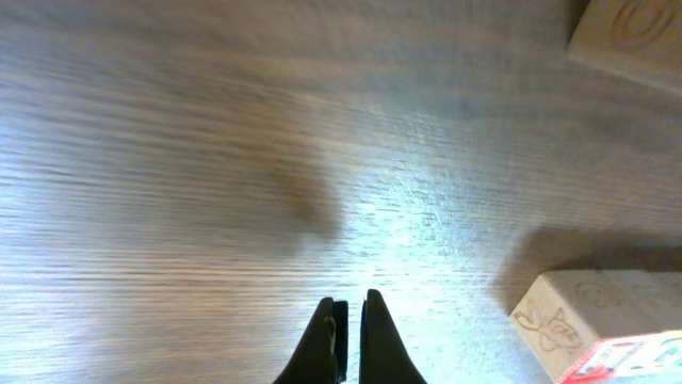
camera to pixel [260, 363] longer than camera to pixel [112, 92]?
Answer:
Yes.
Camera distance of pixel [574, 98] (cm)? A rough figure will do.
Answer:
9 cm.
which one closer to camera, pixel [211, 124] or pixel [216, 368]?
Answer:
Pixel [211, 124].
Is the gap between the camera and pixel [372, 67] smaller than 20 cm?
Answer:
Yes.
